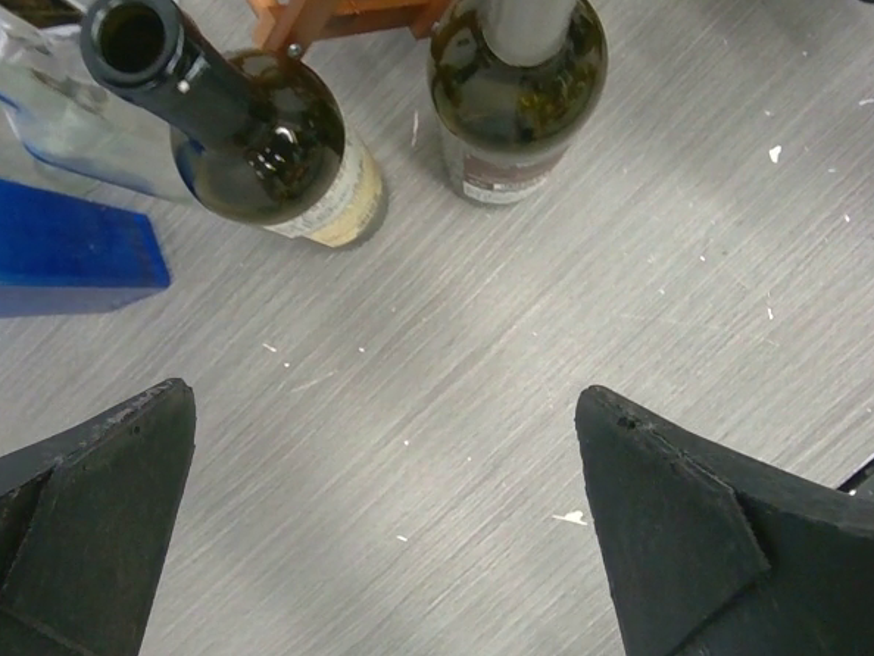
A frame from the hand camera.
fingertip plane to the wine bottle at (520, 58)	125 mm
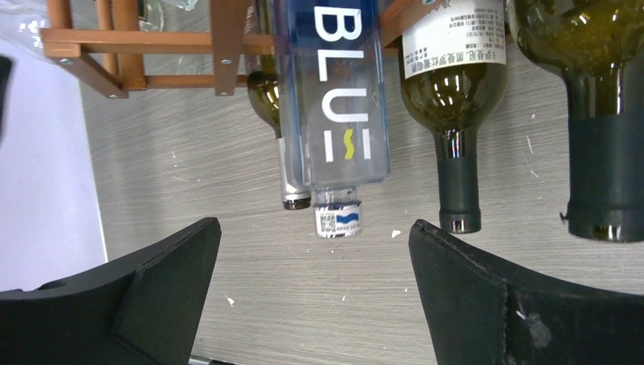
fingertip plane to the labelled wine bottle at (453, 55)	117 mm
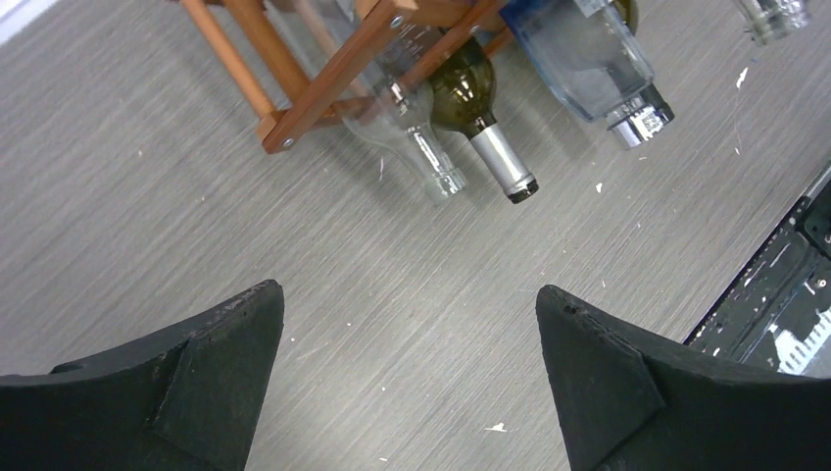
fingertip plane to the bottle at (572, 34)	213 mm
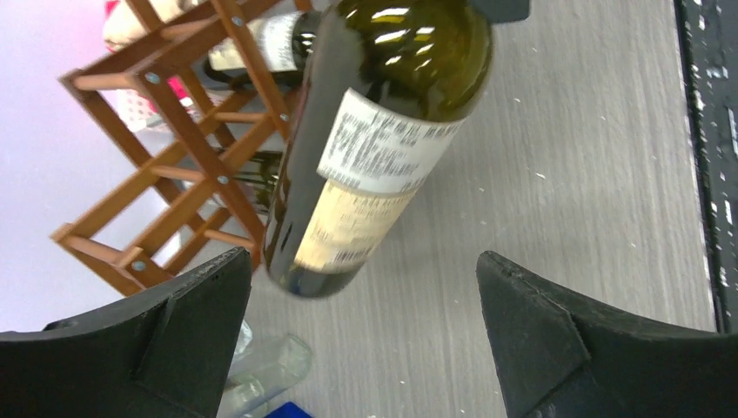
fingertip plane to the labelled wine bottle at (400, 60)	47 mm
